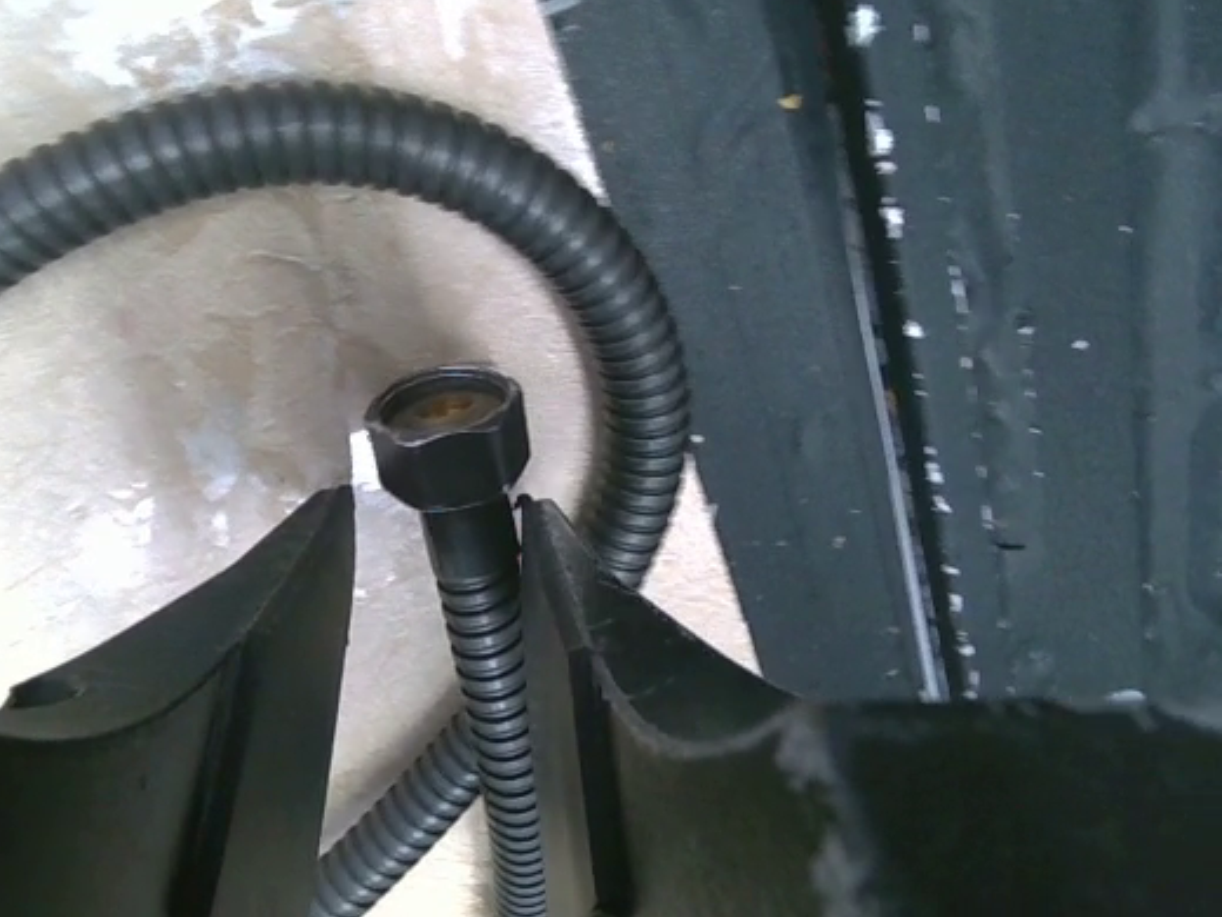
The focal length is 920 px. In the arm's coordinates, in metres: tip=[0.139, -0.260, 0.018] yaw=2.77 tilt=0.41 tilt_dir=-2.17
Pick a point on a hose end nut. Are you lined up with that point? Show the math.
Hose end nut: at (447, 429)
Where the gripper would land: (434, 516)
Gap right in the image ≈ 0.002 m
Gap up in the image ≈ 0.020 m
Image right, in the arm's axes = (cos(yaw), sin(yaw)) = (cos(2.77), sin(2.77)) = (-0.932, 0.363)
Image up, in the arm's axes = (-sin(yaw), cos(yaw)) = (-0.363, -0.932)
Move = gap right · image right + gap up · image up = 0.002 · (-0.932, 0.363) + 0.020 · (-0.363, -0.932) = (-0.009, -0.018) m
Target = tip + move = (0.139, -0.260) + (-0.009, -0.018) = (0.130, -0.278) m
Distance to move = √((-0.009)² + (-0.018)²) = 0.02012 m
Lined up (within 0.02 m)? 0.02012 ≥ 0.02, so no
